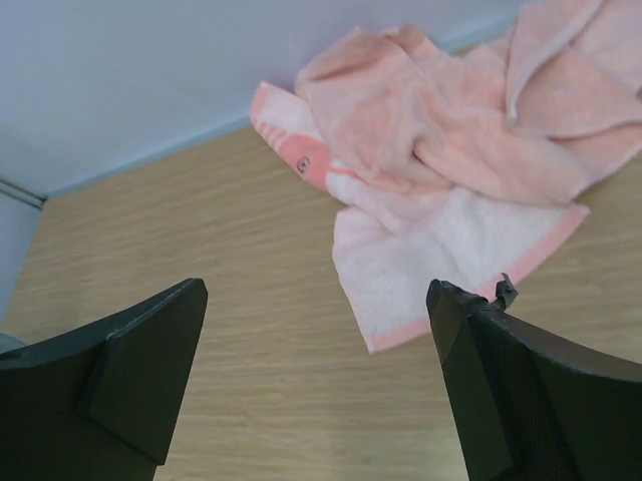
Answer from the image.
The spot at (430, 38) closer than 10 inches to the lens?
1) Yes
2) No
2) No
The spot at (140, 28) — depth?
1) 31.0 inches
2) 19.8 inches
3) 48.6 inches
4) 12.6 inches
2) 19.8 inches
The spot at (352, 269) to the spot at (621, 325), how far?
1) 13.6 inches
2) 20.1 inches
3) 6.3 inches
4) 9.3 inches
4) 9.3 inches
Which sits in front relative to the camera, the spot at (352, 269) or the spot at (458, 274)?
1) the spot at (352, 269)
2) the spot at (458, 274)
2) the spot at (458, 274)
